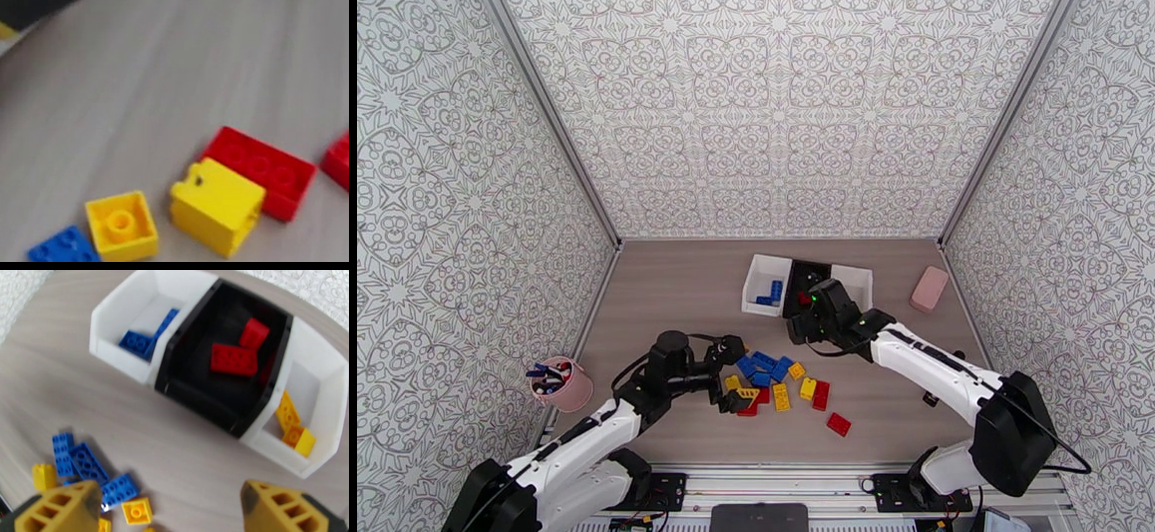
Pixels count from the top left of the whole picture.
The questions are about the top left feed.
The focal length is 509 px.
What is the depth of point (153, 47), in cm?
39.1
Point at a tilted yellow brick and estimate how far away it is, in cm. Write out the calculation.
Pixel: (217, 205)
Edge pixels: (193, 236), (234, 172)
Span in pixels = √((234 − 193)² + (236 − 172)²) = 76 px
Real span ≈ 4.2 cm
Depth = focal length × real span ÷ span in pixels = 509 × 4.2 ÷ 76 = 28.1 cm
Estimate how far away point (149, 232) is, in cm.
25.9
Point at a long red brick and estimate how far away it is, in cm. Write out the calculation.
Pixel: (263, 171)
Edge pixels: (206, 147), (303, 196)
Span in pixels = √((303 − 206)² + (196 − 147)²) = 109 px
Real span ≈ 6.4 cm
Depth = focal length × real span ÷ span in pixels = 509 × 6.4 ÷ 109 = 29.9 cm
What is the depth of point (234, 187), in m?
0.27
